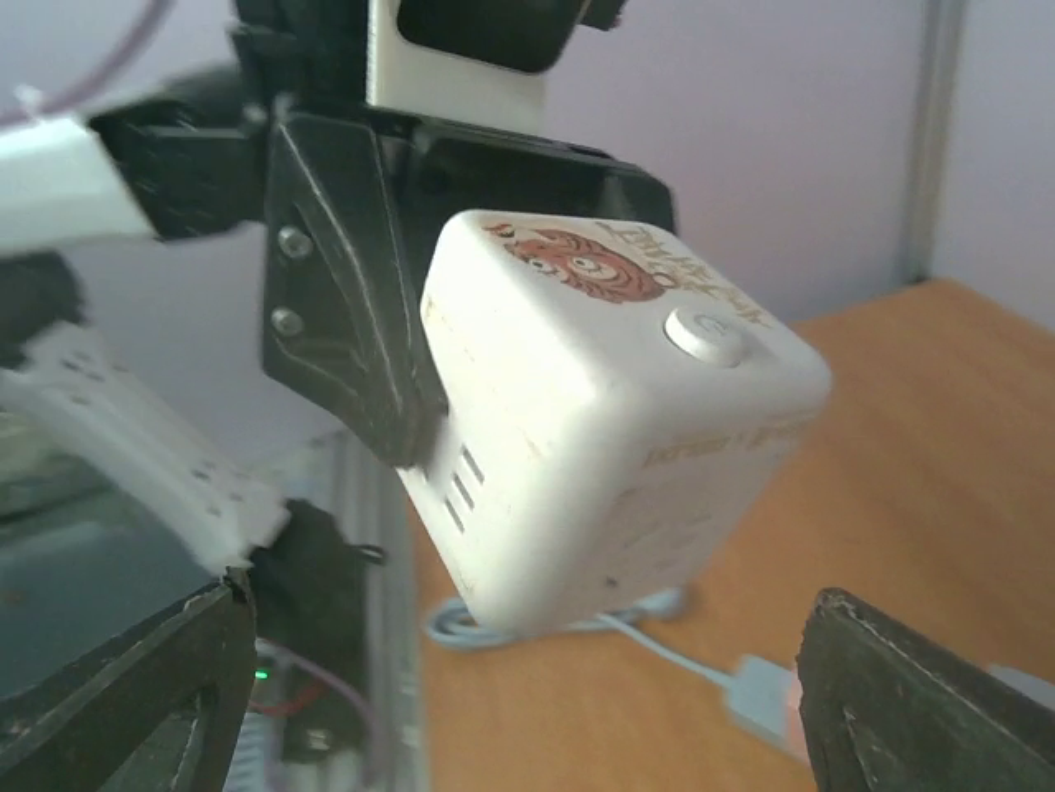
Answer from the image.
Give the depth of the white adapter seen at (628, 395) relative to the camera. [mm] Just the number.
84
narrower than 100 mm, the white adapter seen at (628, 395)? (Y/N)
Y
